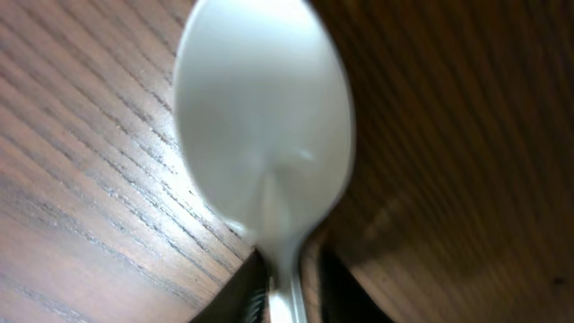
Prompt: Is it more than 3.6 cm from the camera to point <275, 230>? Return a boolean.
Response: true

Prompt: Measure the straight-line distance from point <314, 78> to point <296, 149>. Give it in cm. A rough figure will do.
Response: 2 cm

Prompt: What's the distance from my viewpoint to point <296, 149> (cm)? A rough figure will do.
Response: 7 cm

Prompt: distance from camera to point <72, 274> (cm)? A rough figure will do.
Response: 10 cm

